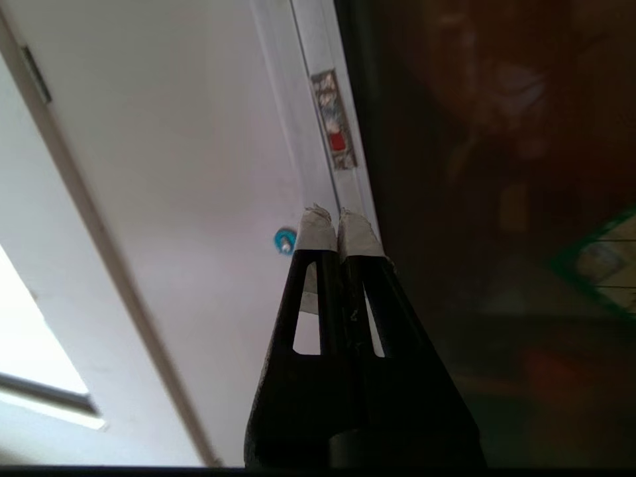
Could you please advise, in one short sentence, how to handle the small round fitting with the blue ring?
Please grasp it gently and avoid forcing it, in case it is fixed in place.

depth check: point (12, 296) vs point (373, 133), which is farther
Tell me briefly.
point (12, 296)

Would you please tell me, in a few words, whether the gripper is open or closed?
It looks closed.

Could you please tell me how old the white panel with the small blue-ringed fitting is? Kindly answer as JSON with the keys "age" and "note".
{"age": null, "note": "Sorry, the panel's age can't be told from this photo."}

What distance separates point (572, 342) from the camera? Tell me briefly.
0.428 metres from the camera.

